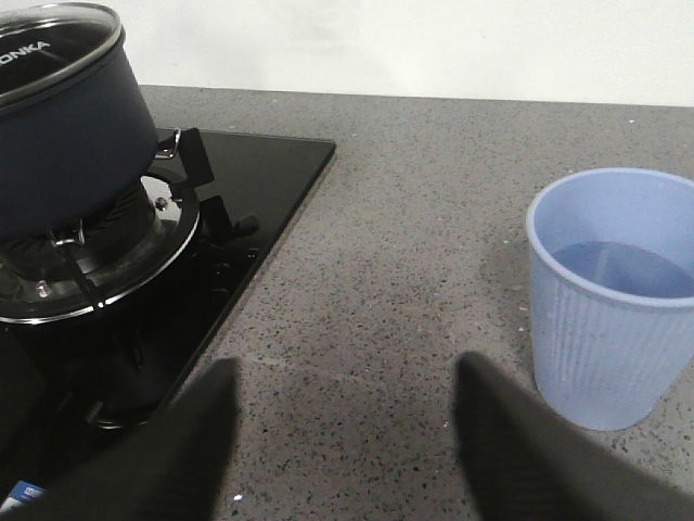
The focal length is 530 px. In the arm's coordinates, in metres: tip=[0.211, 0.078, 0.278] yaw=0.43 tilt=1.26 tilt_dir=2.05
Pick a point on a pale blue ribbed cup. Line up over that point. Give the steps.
Pale blue ribbed cup: at (611, 230)
Where the gripper would land: below the image
Offset right in the image ≈ 0.111 m
Offset up in the image ≈ 0.120 m
Image right, in the arm's axes = (cos(yaw), sin(yaw)) = (cos(0.43), sin(0.43)) = (0.909, 0.417)
Image up, in the arm's axes = (-sin(yaw), cos(yaw)) = (-0.417, 0.909)
Move = offset right × image right + offset up × image up = 0.111 × (0.909, 0.417) + 0.120 × (-0.417, 0.909) = (0.051, 0.155) m
Target = tip + move = (0.211, 0.078) + (0.051, 0.155) = (0.262, 0.233) m
Length of the move = √(0.051² + 0.155²) = 0.163 m
Already lined up (within 0.02 m)? 0.163 ≥ 0.02, so no
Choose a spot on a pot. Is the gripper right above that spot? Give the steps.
Pot: at (78, 132)
Where the gripper would land: below the image
Offset right in the image ≈ -0.155 m
Offset up in the image ≈ 0.213 m
Image right, in the arm's axes = (cos(yaw), sin(yaw)) = (cos(0.43), sin(0.43)) = (0.909, 0.417)
Image up, in the arm's axes = (-sin(yaw), cos(yaw)) = (-0.417, 0.909)
Move = offset right × image right + offset up × image up = -0.155 × (0.909, 0.417) + 0.213 × (-0.417, 0.909) = (-0.230, 0.129) m
Target = tip + move = (0.211, 0.078) + (-0.230, 0.129) = (-0.019, 0.207) m
Length of the move = √((-0.230)² + 0.129²) = 0.264 m
Lined up (within 0.02 m)? 0.264 ≥ 0.02, so no
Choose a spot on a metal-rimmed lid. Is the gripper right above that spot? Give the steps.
Metal-rimmed lid: at (37, 38)
Where the gripper would land: below the image
Offset right in the image ≈ -0.189 m
Offset up in the image ≈ 0.280 m
Image right, in the arm's axes = (cos(yaw), sin(yaw)) = (cos(0.43), sin(0.43)) = (0.909, 0.417)
Image up, in the arm's axes = (-sin(yaw), cos(yaw)) = (-0.417, 0.909)
Move = offset right × image right + offset up × image up = -0.189 × (0.909, 0.417) + 0.280 × (-0.417, 0.909) = (-0.289, 0.176) m
Target = tip + move = (0.211, 0.078) + (-0.289, 0.176) = (-0.078, 0.254) m
Length of the move = √((-0.289)² + 0.176²) = 0.338 m
Lined up (within 0.02 m)? 0.338 ≥ 0.02, so no
